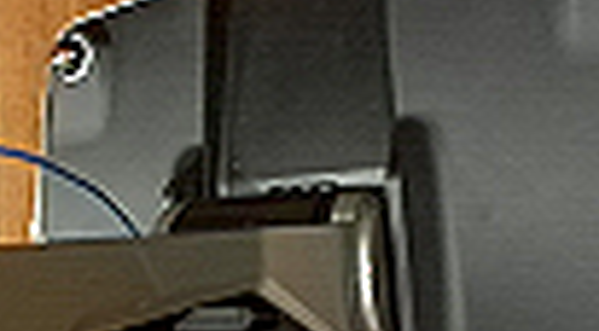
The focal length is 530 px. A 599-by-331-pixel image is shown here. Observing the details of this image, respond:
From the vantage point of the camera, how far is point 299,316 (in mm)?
298

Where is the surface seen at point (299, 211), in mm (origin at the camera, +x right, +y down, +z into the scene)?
(0, 32, 361)

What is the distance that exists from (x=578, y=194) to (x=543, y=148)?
40 mm

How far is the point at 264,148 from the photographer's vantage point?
20.10 inches

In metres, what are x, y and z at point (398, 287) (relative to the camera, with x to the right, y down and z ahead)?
(0.070, 0.087, 0.374)

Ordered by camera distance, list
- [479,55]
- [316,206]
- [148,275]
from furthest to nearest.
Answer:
1. [479,55]
2. [316,206]
3. [148,275]

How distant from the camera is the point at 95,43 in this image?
589 millimetres

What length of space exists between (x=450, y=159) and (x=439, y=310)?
113mm

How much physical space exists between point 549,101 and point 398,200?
0.136 metres

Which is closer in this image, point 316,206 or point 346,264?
point 346,264

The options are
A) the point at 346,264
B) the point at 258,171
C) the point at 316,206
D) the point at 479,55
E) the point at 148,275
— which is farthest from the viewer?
the point at 258,171

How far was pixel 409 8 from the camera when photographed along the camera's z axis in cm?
43.6

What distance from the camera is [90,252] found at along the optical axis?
0.594ft

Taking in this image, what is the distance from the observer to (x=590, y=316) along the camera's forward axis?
1.155 ft

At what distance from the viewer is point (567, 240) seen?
36.5cm

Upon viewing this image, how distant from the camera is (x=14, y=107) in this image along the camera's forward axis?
105.1 cm

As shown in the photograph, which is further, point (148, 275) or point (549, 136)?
point (549, 136)

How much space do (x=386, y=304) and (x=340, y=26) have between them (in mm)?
272

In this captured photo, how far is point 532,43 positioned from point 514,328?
0.211 meters

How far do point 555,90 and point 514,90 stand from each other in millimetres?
28

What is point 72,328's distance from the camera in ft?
0.556

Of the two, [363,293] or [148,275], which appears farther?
[363,293]

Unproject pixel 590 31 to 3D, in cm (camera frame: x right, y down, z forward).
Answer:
(21.4, -9.9, 37.9)
